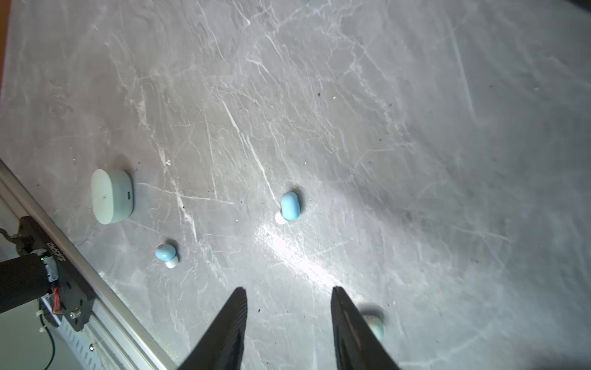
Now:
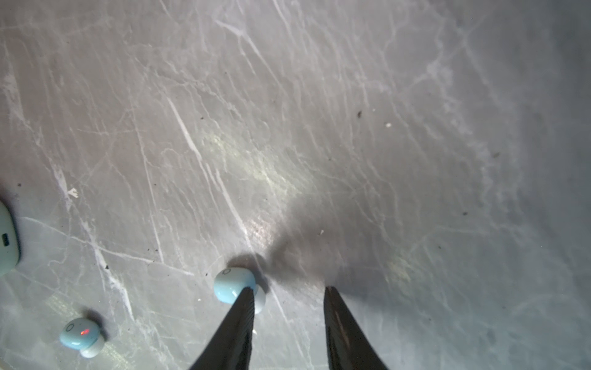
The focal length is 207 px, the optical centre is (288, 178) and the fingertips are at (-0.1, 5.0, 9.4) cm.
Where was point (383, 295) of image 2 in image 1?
[343, 198]
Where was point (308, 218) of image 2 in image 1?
[297, 156]
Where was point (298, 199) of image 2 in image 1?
[291, 145]
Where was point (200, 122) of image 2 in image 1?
[238, 111]
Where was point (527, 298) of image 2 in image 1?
[423, 186]
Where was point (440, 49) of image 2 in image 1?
[354, 56]
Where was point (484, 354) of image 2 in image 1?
[407, 229]
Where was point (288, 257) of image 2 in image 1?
[288, 182]
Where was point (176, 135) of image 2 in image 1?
[226, 120]
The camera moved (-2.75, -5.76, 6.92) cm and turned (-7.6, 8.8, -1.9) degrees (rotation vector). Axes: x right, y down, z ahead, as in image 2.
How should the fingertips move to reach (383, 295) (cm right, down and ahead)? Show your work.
Match in image 1: (343, 198)
Lens distortion: small
Corrected for the turn = (343, 198) rotated by (7.6, -8.8, 1.9) degrees = (310, 171)
Shift in y = 171 - 295 = -124 px
Pixels from centre = 171 - 178 = -7 px
Depth = (focal length × move down - pixels from centre × move ahead) / shift = (207 × (-5.76) - (-7) × 6.92) / (-124) = (-1192.32 - (-48.44)) / (-124) = -1143.88 / (-124) = 9.2 cm
Right of the camera ≈ 4.2 cm
Down from the camera ≈ 4.8 cm
Offset = (right, down, depth) - fingertips = (4.2, 4.8, 9.2) - (-0.1, 5.0, 9.4) = (4.3, -0.2, -0.2) cm
If I closed now, would that point be between the fingertips? maybe
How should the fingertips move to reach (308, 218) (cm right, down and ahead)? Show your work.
Match in image 1: (297, 156)
Lens distortion: small
Corrected for the turn = (297, 156) rotated by (7.6, -8.8, 1.9) degrees = (266, 127)
Shift in y = 127 - 218 = -91 px
Pixels from centre = 127 - 178 = -51 px
Depth = (focal length × move down - pixels from centre × move ahead) / shift = (207 × (-5.76) - (-51) × 6.92) / (-91) = (-1192.32 - (-352.92)) / (-91) = -839.4 / (-91) = 9.2 cm
Right of the camera ≈ 0.9 cm
Down from the camera ≈ 1.6 cm
Offset = (right, down, depth) - fingertips = (0.9, 1.6, 9.2) - (-0.1, 5.0, 9.4) = (1.0, -3.4, -0.2) cm
If I closed now, would that point be between the fingertips? no
